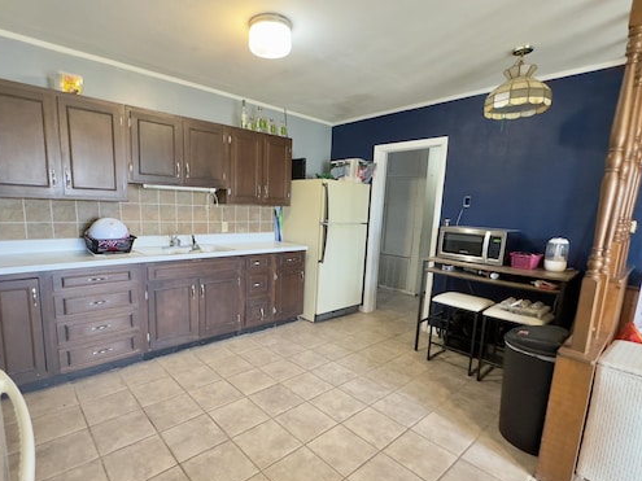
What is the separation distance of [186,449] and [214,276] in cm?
156

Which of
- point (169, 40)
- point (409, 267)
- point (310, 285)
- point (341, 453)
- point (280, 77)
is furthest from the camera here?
point (409, 267)

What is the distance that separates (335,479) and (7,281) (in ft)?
7.63

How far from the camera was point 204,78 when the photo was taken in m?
3.09

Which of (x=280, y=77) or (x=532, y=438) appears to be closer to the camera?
(x=532, y=438)

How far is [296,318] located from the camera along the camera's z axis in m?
3.94

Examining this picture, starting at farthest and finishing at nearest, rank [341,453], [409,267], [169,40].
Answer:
[409,267]
[169,40]
[341,453]

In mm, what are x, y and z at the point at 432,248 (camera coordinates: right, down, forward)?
(1147, 96, 3622)

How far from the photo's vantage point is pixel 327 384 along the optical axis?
8.38 feet

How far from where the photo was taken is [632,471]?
168cm

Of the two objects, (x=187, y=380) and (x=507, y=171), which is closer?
(x=187, y=380)

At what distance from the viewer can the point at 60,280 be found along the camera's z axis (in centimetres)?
219

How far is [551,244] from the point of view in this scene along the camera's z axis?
278cm

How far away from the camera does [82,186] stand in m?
2.44

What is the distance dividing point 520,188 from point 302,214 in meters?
2.12

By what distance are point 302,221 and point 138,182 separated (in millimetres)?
1789

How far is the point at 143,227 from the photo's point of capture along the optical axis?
302 centimetres

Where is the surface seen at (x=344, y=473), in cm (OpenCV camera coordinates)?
(12, 123, 171)

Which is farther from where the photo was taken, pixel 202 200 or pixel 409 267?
pixel 409 267

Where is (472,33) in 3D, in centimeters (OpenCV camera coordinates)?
(95, -132, 232)

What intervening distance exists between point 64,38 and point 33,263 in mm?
1635

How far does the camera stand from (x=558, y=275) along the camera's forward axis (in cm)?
264

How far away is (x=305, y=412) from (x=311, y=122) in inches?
138
